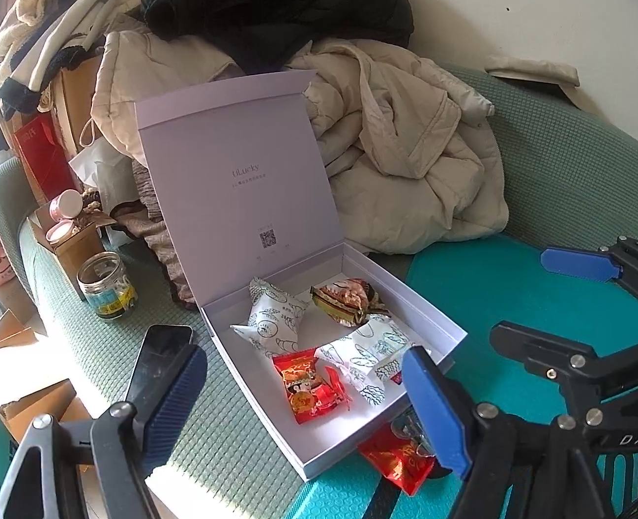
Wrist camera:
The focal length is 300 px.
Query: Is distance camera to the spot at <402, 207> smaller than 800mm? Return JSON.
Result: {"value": true}
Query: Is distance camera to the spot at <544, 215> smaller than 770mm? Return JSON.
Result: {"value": true}
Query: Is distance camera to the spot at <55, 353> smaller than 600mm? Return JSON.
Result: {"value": true}
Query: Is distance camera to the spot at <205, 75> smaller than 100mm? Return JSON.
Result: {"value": false}
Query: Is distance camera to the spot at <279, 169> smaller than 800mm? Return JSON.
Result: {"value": true}
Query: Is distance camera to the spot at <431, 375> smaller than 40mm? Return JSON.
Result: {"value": false}
